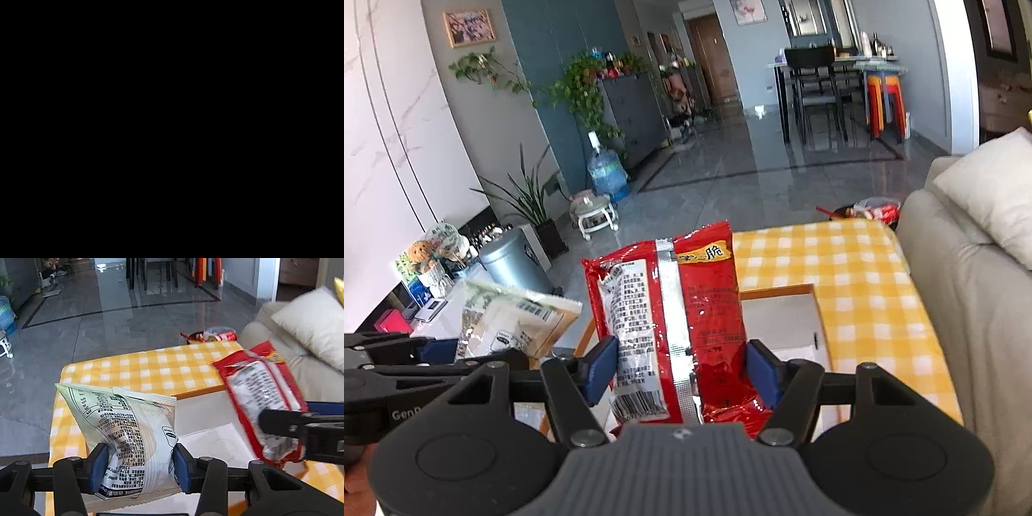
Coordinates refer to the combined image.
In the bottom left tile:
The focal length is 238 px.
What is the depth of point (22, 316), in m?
2.408
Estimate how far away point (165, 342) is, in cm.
164.1
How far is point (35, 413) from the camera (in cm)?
114.9
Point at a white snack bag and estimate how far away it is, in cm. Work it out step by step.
Pixel: (129, 432)
Edge pixels: (116, 387), (117, 497)
Apparent size = sqrt((117 - 116)^2 + (497 - 387)^2) = 110 px
Actual size ≈ 6.7 cm
Depth = focal length * actual size / apparent size = 238 * 6.7 / 110 = 14.5 cm
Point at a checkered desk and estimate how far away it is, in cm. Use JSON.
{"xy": [157, 368], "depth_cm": 65.2}
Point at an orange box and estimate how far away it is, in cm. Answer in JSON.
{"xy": [208, 432], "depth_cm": 46.7}
